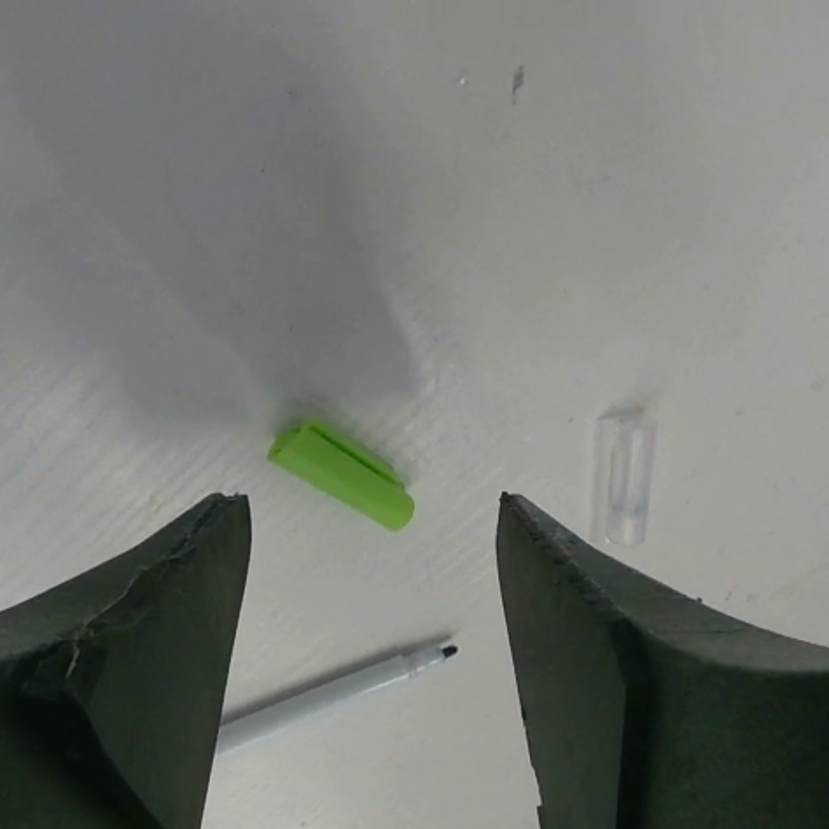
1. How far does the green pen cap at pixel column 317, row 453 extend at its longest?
41 millimetres
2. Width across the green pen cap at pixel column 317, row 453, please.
15 millimetres
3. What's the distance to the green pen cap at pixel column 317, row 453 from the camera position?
172 millimetres
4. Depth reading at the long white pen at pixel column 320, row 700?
209 millimetres
